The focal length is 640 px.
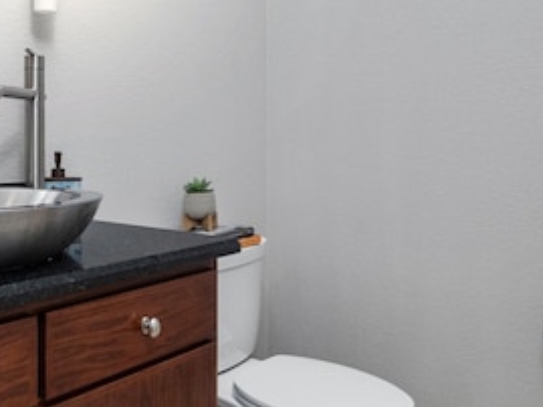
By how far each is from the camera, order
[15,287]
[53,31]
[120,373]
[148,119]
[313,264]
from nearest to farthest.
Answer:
[15,287]
[120,373]
[53,31]
[148,119]
[313,264]

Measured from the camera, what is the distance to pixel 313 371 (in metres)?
1.71

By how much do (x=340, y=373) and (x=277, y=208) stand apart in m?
0.66

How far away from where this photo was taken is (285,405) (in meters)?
1.51

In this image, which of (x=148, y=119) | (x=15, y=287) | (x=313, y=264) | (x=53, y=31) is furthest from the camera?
(x=313, y=264)

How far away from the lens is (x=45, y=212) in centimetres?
87

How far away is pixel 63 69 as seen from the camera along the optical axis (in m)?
1.49

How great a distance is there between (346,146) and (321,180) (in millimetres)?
144

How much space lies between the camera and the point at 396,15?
1870 mm

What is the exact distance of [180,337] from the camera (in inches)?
43.0

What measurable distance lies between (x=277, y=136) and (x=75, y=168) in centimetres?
81

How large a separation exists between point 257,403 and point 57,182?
685 mm

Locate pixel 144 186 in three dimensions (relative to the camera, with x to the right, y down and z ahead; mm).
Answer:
(-348, -50, 1730)

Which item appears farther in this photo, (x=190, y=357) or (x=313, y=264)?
(x=313, y=264)

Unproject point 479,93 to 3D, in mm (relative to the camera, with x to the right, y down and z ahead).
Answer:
(563, -304, 1757)

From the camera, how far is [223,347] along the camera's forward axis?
1.75 meters

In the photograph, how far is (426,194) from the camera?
6.14 ft

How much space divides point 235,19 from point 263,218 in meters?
0.68

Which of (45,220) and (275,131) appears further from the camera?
(275,131)

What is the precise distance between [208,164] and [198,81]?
0.25m

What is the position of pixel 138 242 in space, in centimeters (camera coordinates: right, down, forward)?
(-24, 7, 114)

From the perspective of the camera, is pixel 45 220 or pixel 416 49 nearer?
pixel 45 220

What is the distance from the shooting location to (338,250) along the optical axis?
2.06 metres
